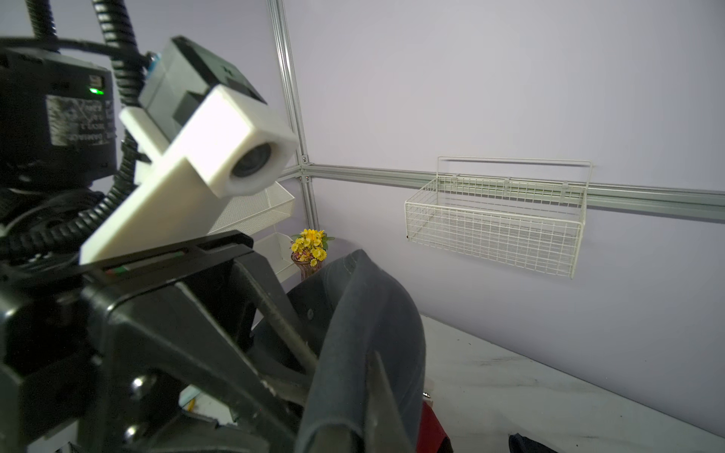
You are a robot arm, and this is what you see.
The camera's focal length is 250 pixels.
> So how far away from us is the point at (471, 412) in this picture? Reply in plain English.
In camera coordinates, the point at (471, 412) has a depth of 51.0 cm.
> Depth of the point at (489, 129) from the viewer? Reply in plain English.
The estimated depth of the point at (489, 129) from the camera is 49.7 cm.
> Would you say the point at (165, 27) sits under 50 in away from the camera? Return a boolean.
True
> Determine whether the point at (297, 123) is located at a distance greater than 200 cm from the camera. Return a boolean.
False
